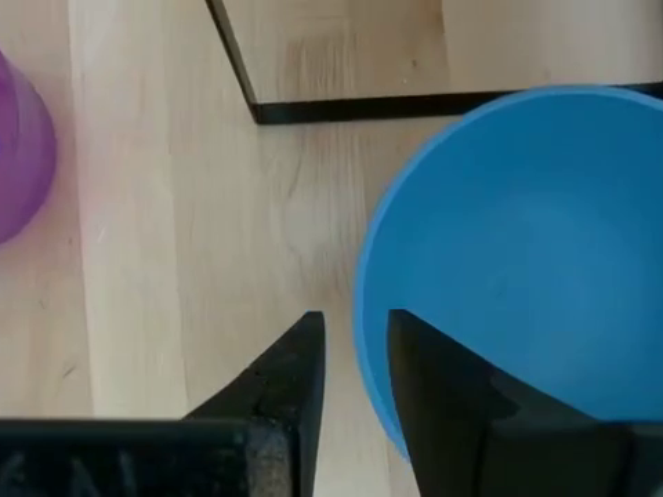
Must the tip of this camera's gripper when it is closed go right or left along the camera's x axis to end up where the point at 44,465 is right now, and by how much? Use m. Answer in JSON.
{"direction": "left", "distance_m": 0.028}

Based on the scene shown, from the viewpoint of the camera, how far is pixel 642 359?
0.195 m

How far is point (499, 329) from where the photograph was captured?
0.688ft

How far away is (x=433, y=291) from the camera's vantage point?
0.207m

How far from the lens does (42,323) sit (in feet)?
0.679

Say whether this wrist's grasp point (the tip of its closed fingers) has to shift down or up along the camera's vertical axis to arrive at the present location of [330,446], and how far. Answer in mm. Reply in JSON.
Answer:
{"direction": "down", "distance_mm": 74}

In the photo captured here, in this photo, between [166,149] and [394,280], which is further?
[166,149]

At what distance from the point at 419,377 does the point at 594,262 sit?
0.520ft

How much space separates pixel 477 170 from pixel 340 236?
6.8cm

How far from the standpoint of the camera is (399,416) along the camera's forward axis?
9.5cm

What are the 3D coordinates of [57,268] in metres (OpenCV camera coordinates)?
(-0.133, 0.010, 0.209)

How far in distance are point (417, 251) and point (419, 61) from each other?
96mm

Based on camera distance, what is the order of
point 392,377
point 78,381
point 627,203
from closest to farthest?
1. point 392,377
2. point 627,203
3. point 78,381

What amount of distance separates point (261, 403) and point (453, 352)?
3.7 centimetres

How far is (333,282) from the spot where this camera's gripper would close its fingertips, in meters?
0.105

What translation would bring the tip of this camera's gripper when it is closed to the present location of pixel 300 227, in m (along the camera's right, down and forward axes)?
(-0.020, -0.029, 0.105)

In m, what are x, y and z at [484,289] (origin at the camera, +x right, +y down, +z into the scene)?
(0.070, 0.019, 0.210)

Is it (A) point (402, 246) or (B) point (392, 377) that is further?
(A) point (402, 246)

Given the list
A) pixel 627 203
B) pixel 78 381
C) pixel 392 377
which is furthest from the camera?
pixel 78 381

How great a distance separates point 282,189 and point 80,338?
0.395 feet

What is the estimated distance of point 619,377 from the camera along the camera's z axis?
0.199 m

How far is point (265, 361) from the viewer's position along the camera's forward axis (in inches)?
2.98

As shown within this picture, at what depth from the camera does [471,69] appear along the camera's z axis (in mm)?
222

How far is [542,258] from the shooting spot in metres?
0.210

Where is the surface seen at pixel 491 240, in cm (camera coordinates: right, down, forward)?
(7.3, -0.3, 21.0)

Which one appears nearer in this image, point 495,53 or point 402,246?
point 402,246

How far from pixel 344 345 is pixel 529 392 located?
0.149 metres
